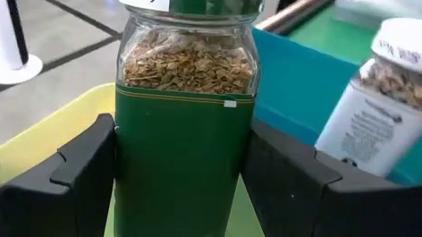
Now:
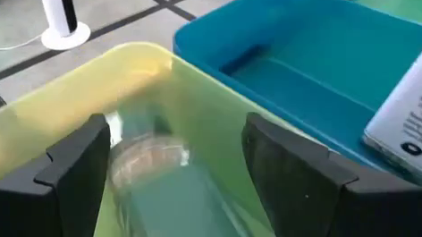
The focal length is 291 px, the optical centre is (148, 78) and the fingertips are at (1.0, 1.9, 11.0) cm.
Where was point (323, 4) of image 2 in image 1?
[265, 41]
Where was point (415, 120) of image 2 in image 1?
[349, 138]
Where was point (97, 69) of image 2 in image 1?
[71, 113]
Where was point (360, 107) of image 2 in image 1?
[308, 130]
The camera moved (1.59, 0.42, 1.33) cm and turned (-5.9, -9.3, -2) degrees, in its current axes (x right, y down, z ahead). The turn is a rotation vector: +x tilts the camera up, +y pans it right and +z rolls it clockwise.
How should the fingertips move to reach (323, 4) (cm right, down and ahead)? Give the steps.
Same point in image 1: (265, 41)
Lens distortion: small
With the camera's turn undone = (265, 41) rotated by (5.9, 9.3, 2) degrees = (329, 11)
Parallax in y = 11 − 4 = 7 px, too small to triangulate
Depth by eye ≈ 21.0 cm
Right of the camera ≈ 12.8 cm
Down from the camera ≈ -5.5 cm
From the fingertips = (right, down, depth) − fingertips = (12.8, -5.5, 21.0) − (1.0, 1.9, 11.0) = (11.8, -7.4, 10.0) cm
Would the fingertips close on that exact spot? no
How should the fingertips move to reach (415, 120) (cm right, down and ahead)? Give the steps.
Same point in image 1: (349, 138)
Lens distortion: small
With the camera's turn undone = (349, 138) rotated by (5.9, 9.3, 2) degrees = (421, 122)
Parallax in x = 421 − 415 = 6 px, too small to triangulate
Depth by eye ≈ 15.4 cm
Right of the camera ≈ 14.3 cm
Down from the camera ≈ 2.2 cm
From the fingertips = (right, down, depth) − fingertips = (14.3, 2.2, 15.4) − (1.0, 1.9, 11.0) = (13.3, 0.3, 4.4) cm
Would the fingertips close on that exact spot? no
